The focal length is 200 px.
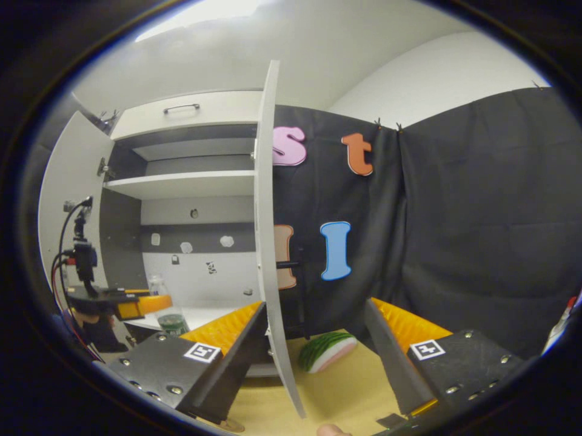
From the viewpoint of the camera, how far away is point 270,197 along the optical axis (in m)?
0.20

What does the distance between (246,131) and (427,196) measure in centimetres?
90.9

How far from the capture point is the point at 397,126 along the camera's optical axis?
41.30 inches

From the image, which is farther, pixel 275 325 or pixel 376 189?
pixel 376 189

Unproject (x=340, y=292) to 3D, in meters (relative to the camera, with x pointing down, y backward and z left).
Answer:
(0.443, -0.920, -0.249)

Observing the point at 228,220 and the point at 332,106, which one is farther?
the point at 332,106

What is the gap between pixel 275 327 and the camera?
193mm

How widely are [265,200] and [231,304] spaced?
2.166ft

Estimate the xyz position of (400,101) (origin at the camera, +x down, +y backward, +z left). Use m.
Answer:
(-1.080, -1.112, -0.830)

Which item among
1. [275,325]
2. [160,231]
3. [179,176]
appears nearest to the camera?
[275,325]

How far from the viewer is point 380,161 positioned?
959mm

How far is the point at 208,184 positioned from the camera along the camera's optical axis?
1.625 ft

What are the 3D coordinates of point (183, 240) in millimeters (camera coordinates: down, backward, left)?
(93, -670, 419)

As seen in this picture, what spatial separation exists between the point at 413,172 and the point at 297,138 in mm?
671

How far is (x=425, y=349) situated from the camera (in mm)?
53

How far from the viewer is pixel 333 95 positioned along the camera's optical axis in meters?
1.98

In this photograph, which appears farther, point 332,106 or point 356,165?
point 332,106

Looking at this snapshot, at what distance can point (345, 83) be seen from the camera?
169.8cm

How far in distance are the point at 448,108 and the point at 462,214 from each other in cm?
80.6

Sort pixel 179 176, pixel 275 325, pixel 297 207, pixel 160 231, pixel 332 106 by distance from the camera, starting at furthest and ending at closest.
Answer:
1. pixel 332 106
2. pixel 297 207
3. pixel 160 231
4. pixel 179 176
5. pixel 275 325

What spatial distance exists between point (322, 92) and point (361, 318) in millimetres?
2618

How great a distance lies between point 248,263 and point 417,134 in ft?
3.88

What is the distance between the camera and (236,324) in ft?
0.35
